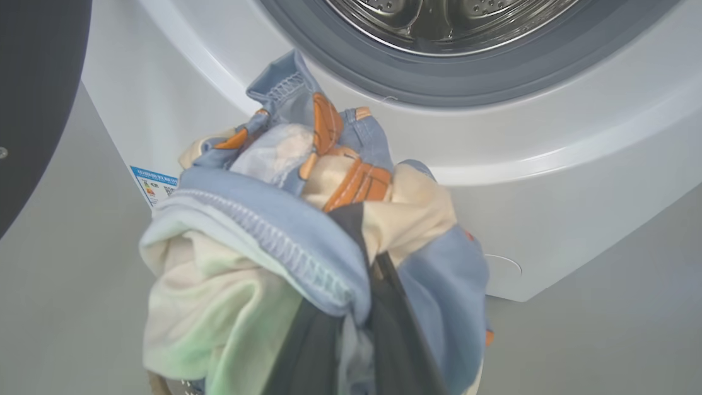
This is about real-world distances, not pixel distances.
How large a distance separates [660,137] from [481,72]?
14.7 cm

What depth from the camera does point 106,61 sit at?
264 millimetres

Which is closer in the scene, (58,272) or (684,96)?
(684,96)

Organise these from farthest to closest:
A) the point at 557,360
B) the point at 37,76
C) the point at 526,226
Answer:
the point at 557,360 → the point at 526,226 → the point at 37,76

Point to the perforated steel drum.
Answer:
(451, 2)

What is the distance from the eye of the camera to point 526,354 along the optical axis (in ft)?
1.39

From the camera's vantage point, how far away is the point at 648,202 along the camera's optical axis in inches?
10.70

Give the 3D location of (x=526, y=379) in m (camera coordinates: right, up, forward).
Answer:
(0.228, -0.238, 0.402)

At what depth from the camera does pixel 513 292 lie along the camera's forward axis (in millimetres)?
447

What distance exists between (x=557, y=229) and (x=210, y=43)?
376mm

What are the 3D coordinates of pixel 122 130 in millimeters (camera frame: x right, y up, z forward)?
(-239, 70, 328)

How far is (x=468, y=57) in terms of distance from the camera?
0.799ft

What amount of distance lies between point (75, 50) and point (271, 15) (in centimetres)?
12.2

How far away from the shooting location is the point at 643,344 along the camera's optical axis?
454mm

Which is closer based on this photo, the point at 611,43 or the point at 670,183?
the point at 611,43

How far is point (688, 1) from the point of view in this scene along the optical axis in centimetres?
16.7

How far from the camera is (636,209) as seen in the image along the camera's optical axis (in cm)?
28.2

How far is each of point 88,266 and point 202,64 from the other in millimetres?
336
